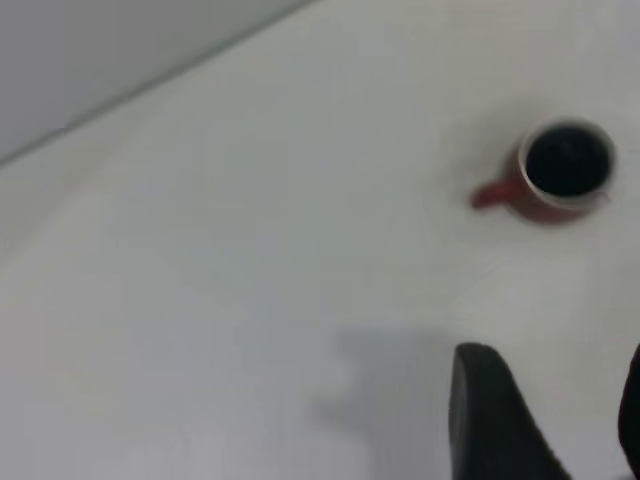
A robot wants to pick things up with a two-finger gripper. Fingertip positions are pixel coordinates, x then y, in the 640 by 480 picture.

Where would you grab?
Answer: [[519, 141], [579, 223]]

